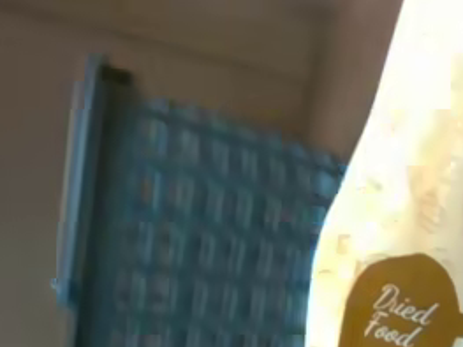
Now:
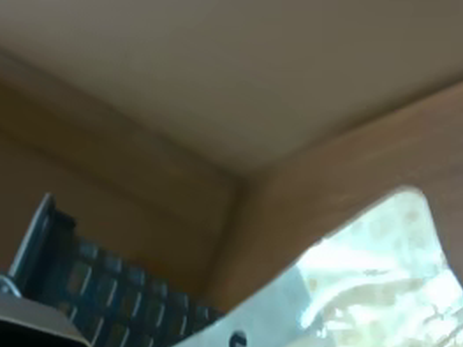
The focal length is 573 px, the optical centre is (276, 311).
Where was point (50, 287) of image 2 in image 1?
[126, 155]
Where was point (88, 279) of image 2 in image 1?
[165, 136]
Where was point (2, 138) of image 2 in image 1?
[60, 27]
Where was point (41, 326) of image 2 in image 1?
moved
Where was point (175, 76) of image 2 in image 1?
out of view
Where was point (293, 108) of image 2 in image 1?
out of view
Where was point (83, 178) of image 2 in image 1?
[152, 50]
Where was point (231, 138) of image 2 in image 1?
out of view
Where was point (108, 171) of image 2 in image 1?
[175, 35]
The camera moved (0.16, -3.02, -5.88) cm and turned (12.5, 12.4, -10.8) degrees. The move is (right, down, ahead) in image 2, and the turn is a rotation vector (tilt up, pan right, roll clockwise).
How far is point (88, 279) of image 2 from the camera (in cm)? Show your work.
In image 1: (165, 136)
Lens distortion: small
With the camera's turn undone = (165, 136) rotated by (-12.5, -12.4, 10.8) degrees = (62, 230)
Disparity in y = 230 - 279 = -49 px
Pixels from centre = 230 - 311 = -81 px
Depth = (focal length · move down - pixels from centre · move ahead) / disparity = (573 · (-3.02) - (-81) · (-5.88)) / (-49) = (-1730.46 - 476.28) / (-49) = -2206.74 / (-49) = 45.0 cm
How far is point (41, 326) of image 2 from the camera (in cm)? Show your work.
In image 1: it moved, so can't triangulate
Depth ≈ 17.9 cm
